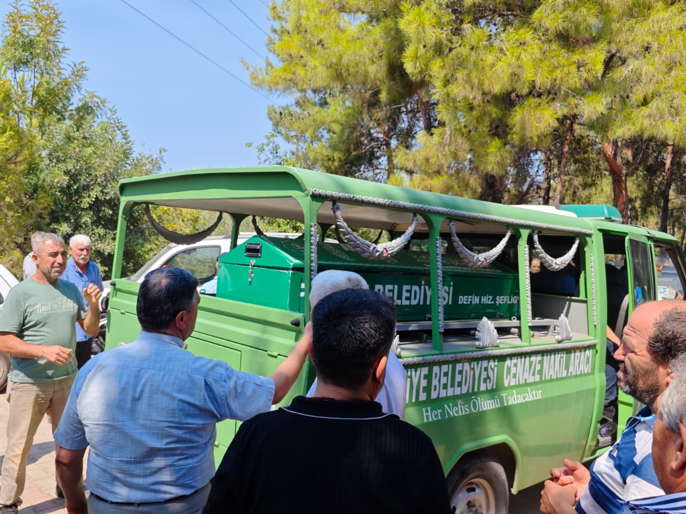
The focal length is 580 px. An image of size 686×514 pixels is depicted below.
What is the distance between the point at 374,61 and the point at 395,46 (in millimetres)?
550

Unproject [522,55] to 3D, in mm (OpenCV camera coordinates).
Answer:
(3089, -3486, 9966)

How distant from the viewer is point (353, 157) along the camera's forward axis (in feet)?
52.1

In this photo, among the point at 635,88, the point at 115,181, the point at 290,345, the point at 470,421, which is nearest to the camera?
the point at 290,345

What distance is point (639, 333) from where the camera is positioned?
87.5 inches

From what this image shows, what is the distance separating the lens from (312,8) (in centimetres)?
1385

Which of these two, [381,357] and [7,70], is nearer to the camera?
[381,357]

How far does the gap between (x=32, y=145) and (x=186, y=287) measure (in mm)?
14733

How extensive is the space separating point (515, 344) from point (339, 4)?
1173cm

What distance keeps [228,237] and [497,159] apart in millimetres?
5440

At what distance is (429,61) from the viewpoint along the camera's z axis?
11039mm

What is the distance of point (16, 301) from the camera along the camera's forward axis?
148 inches

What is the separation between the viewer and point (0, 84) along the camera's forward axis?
13559mm

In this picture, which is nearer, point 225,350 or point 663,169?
point 225,350

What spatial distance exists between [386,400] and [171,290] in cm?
98

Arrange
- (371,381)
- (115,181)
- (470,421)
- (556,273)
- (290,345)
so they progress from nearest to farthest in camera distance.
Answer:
(371,381) < (290,345) < (470,421) < (556,273) < (115,181)

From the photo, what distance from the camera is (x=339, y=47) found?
41.9 ft

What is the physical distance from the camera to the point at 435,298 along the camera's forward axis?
3220mm

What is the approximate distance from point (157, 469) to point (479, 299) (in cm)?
269

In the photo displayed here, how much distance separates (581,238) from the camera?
4.28 metres

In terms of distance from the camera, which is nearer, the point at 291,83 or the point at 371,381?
the point at 371,381

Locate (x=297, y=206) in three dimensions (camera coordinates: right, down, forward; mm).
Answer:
(-300, -333, 3788)

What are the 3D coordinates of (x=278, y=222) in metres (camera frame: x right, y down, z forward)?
(-1.88, -1.01, 16.81)
